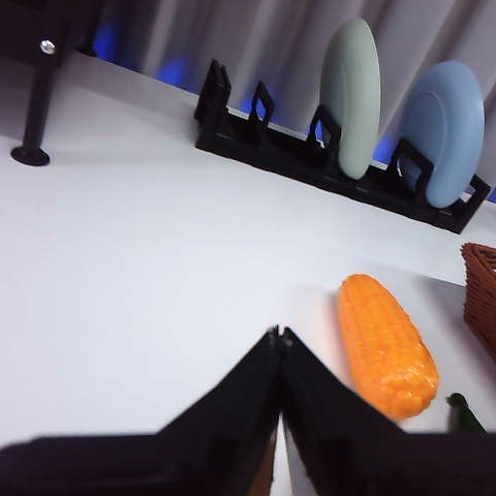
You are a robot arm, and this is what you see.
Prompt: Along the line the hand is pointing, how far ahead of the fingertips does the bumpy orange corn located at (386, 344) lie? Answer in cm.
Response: 13.9

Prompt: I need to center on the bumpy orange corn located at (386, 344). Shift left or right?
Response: right

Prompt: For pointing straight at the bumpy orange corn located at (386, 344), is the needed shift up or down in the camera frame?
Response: down

